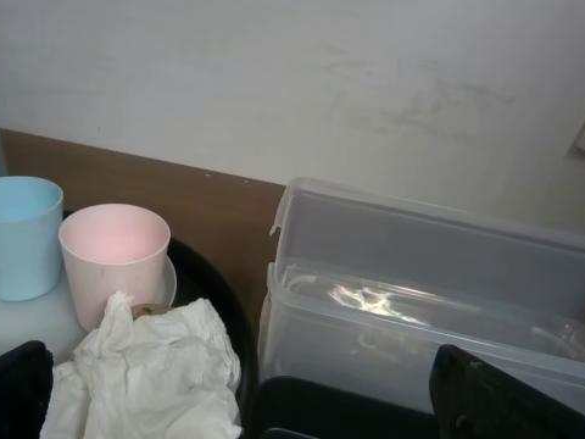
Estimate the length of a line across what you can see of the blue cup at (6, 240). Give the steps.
Real span ≈ 10.4 cm
Opposite edges: (6, 177), (6, 300)
Span in the image = 300 − 177 = 123 px
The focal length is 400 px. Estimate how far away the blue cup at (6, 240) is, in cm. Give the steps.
Distance from the camera = focal length × real span ÷ span in the image = 400 × 10.4 ÷ 123 = 33.8 cm
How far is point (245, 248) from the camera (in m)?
0.46
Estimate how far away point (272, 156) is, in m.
0.61
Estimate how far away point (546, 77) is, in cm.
49.6
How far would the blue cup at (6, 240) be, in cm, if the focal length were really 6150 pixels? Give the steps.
Distance from the camera = focal length × real span ÷ span in the image = 6150 × 10.4 ÷ 123 = 520.0 cm
